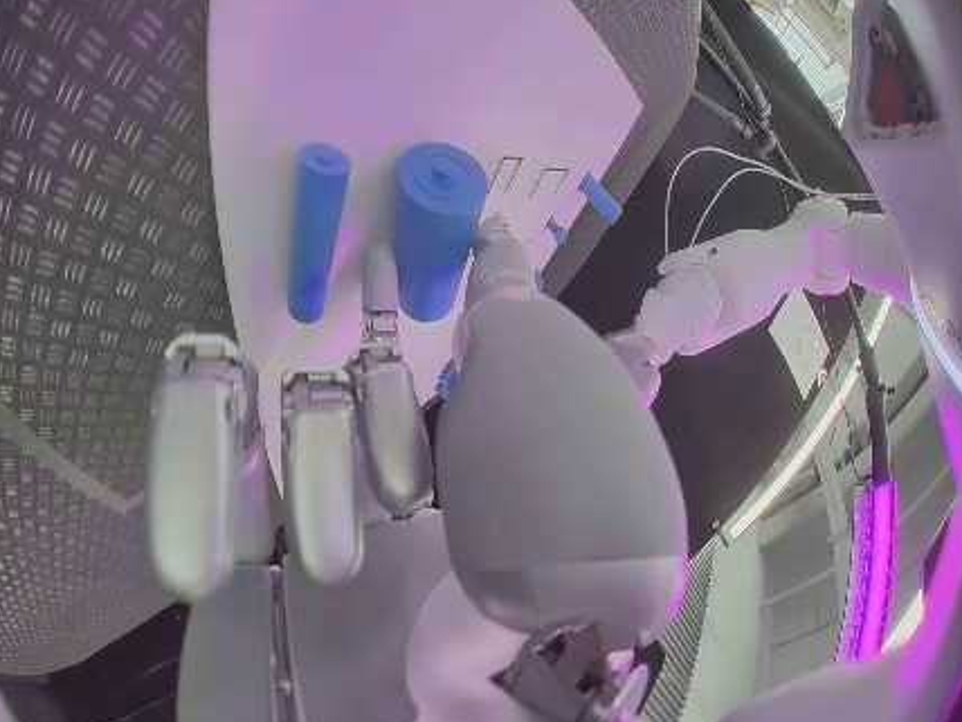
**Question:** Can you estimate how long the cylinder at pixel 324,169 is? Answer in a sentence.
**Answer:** The estimated length of the cylinder at pixel 324,169 is 5.0 cm.

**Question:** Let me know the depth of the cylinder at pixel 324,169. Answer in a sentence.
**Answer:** The cylinder at pixel 324,169 has a depth from the camera of 7.2 cm.

